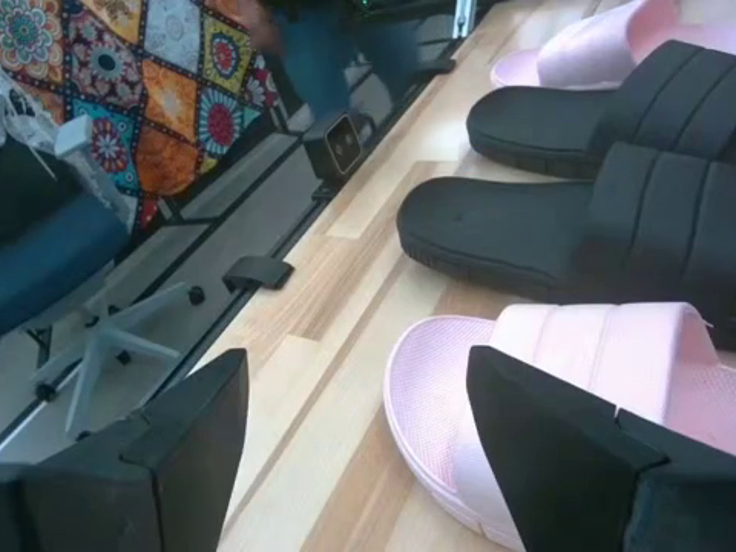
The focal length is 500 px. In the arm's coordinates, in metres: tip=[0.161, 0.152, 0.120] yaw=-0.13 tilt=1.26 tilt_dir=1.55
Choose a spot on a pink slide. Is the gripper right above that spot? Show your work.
Pink slide: pixel (634, 351)
Where the gripper would land: below the image
Error right in the image ≈ 0.086 m
Error up in the image ≈ 0.053 m
Image right, in the arm's axes = (cos(yaw), sin(yaw)) = (cos(-0.13), sin(-0.13)) = (0.992, -0.130)
Image up, in the arm's axes = (-sin(yaw), cos(yaw)) = (0.130, 0.992)
Move = error right × image right + error up × image up = 0.086 × (0.992, -0.130) + 0.053 × (0.130, 0.992) = (0.092, 0.041) m
Goal = tip + move = (0.161, 0.152) + (0.092, 0.041) = (0.253, 0.193) m
Length of the move = √(0.092² + 0.041²) = 0.101 m
Lined up (within 0.02 m)? 0.101 ≥ 0.02, so no
